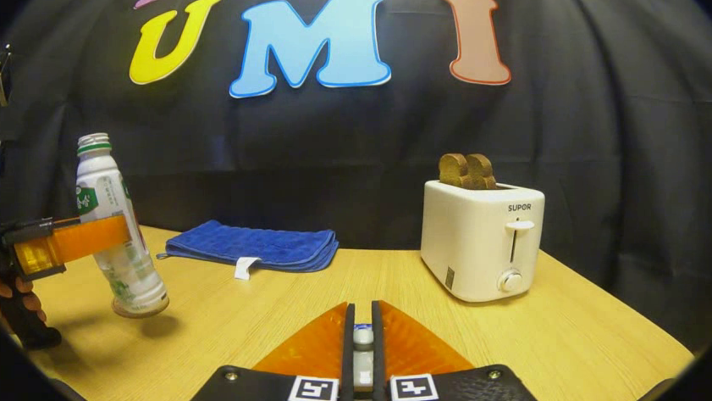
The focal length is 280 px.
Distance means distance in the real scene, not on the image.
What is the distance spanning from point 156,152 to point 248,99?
1.043 feet

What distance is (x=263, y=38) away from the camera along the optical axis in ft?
1.647

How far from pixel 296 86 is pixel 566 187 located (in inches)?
25.33

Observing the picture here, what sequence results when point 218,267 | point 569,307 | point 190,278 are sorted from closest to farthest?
point 569,307 → point 190,278 → point 218,267

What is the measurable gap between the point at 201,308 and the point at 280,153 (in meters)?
0.384

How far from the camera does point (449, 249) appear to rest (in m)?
0.361

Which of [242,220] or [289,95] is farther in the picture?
[242,220]

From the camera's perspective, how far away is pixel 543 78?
1.494 feet

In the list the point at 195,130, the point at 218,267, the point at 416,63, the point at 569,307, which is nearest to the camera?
the point at 569,307

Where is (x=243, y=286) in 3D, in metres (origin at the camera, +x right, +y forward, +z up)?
(-0.177, 0.380, -0.156)

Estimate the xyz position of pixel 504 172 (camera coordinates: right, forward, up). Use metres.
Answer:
(0.323, 0.522, 0.066)

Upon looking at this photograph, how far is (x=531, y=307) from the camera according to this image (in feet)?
0.910

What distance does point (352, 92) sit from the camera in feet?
1.685

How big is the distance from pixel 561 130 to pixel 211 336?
2.460ft

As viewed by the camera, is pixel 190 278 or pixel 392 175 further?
pixel 392 175

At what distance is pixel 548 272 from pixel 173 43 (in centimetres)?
106.4

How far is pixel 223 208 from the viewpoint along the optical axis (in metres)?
0.602

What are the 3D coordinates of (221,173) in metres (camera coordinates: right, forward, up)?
(-0.317, 0.577, 0.070)

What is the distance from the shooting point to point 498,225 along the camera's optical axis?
0.950ft

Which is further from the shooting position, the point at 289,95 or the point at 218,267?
the point at 289,95

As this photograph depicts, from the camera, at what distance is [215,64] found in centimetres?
51.9

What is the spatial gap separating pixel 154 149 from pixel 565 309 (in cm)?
93.4

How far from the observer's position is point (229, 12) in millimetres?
493
